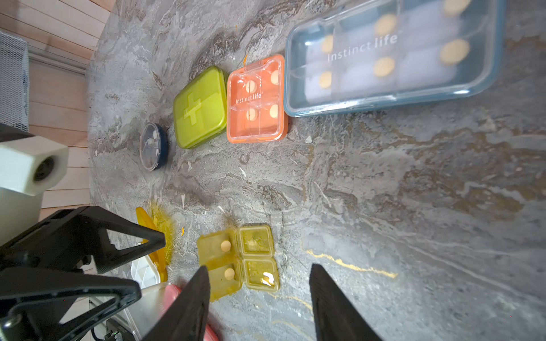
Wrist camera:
Gripper needs to go left or right to reach the round box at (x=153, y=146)?
=> left
How far ahead, along the approach direction, is the round box from the gripper fingers, in centimetres?
=> 22.3 centimetres
